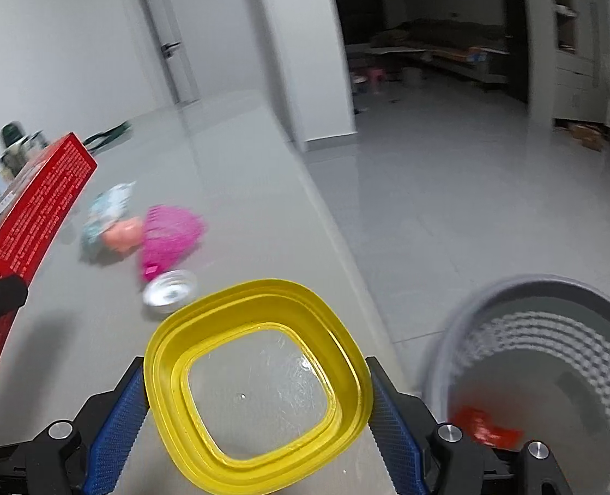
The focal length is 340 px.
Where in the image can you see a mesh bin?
(580, 403)

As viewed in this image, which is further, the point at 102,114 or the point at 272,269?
the point at 102,114

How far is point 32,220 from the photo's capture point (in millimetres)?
149

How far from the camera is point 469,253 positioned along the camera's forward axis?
1.338 meters

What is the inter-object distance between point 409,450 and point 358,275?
0.617ft

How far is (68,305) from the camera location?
0.274m

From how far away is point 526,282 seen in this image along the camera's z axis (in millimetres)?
254

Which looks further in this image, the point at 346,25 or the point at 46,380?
the point at 346,25

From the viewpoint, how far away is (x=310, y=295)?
126mm

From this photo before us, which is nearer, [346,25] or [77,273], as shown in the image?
[77,273]

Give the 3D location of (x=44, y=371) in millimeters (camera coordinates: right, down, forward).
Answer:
(-222, 103, 209)

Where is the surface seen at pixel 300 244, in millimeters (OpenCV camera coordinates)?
(-4, -3, 295)

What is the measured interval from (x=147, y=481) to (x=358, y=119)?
302.9 centimetres

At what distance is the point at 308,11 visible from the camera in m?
1.782

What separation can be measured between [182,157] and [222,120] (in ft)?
0.636

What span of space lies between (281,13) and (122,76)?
3.522 feet

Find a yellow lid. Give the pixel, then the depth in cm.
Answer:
[253,392], 18.6 cm

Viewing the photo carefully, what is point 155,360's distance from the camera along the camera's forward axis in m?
0.104

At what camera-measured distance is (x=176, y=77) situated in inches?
86.69
